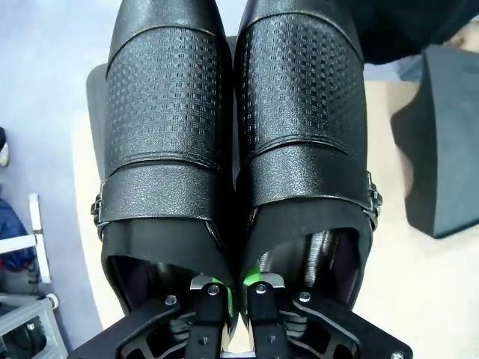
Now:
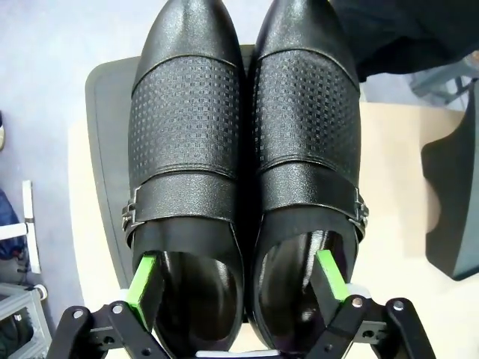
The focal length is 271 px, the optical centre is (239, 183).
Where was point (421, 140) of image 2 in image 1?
[389, 110]
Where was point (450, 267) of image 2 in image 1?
[430, 227]
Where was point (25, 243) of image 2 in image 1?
[35, 254]
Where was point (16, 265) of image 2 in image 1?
[26, 276]
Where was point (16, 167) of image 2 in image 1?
[22, 182]
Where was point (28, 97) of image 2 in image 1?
[30, 114]
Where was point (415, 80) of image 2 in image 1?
[402, 68]
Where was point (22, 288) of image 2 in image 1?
[33, 298]
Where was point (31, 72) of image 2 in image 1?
[30, 89]
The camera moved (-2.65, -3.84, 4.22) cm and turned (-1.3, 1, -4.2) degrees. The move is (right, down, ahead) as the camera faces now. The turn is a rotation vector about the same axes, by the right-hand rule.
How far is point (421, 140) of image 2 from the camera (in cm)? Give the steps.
In image 1: (389, 110)
Lens distortion: too large to triangulate
Depth ≈ 32.1 cm
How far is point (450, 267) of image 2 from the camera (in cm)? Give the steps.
In image 1: (430, 227)
Lens distortion: too large to triangulate
Depth ≈ 26.2 cm
